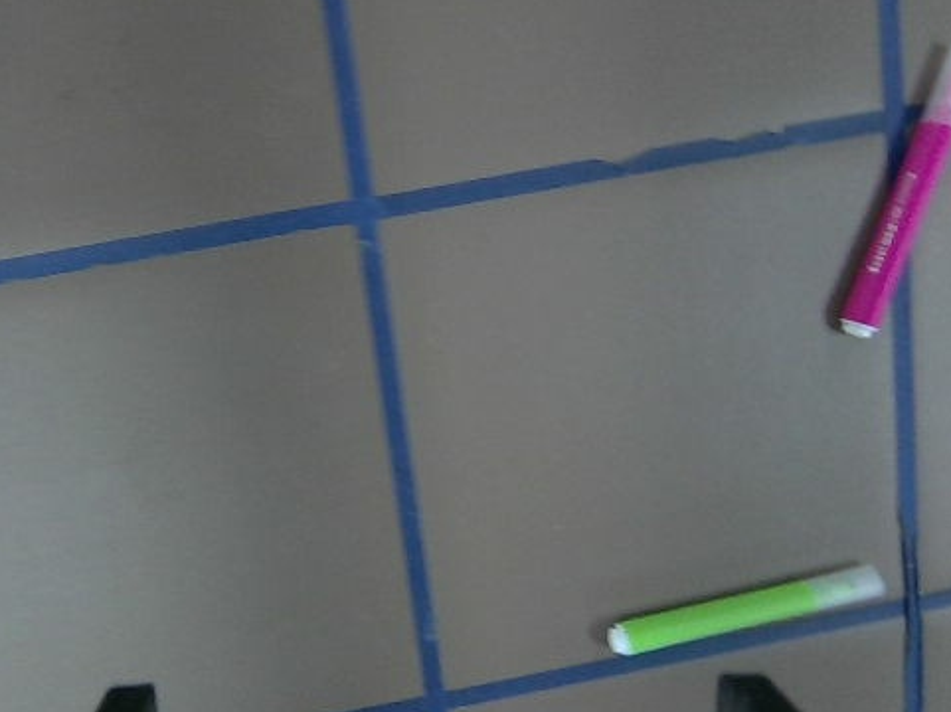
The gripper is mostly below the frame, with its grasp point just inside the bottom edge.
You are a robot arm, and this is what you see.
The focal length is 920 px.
For a straight-on approach to the purple pen near <934, 141>, shift the end effector 23.7 centimeters to the right and 13.0 centimeters up.
Along the tool axis, the purple pen near <934, 141> sits beyond the tool tip by 25.8 centimeters.
